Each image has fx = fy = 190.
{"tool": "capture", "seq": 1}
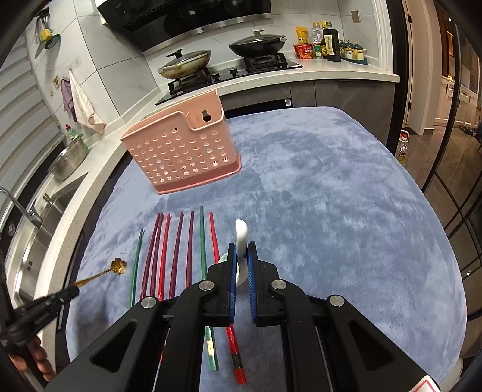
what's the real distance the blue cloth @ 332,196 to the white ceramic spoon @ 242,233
Just about 18.1 centimetres.

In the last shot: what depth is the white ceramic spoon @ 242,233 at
About 11.8 centimetres.

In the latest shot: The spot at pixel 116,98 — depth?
It's 67.8 centimetres away.

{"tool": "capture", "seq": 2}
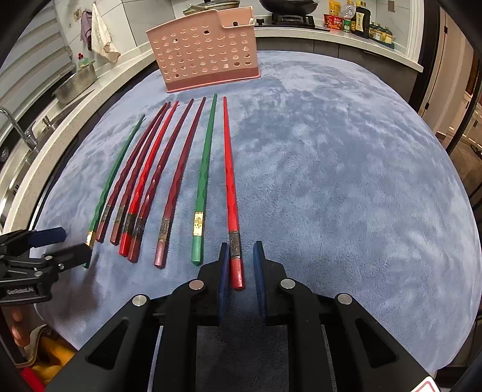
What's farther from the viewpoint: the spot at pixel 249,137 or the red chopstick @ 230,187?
That's the spot at pixel 249,137.

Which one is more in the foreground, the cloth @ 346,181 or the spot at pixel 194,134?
Going with the cloth @ 346,181.

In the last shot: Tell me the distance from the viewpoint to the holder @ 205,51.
The holder @ 205,51 sits about 22.9 centimetres away.

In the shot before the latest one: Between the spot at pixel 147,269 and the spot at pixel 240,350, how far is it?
I'd say 17.9 centimetres.

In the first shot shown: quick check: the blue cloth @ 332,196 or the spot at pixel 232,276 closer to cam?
Pretty sure it's the spot at pixel 232,276.

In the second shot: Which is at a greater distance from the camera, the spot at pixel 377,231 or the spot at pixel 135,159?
The spot at pixel 135,159, it's more distant.

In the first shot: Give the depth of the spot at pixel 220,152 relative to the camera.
The spot at pixel 220,152 sits about 30.5 centimetres away.

